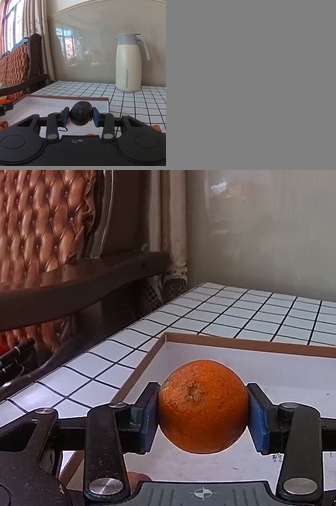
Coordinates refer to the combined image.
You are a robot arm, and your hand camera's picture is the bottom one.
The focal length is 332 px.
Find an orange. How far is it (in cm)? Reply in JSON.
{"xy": [203, 406], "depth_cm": 12.2}
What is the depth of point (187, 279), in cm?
72.1
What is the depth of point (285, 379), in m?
0.307
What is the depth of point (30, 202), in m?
0.597
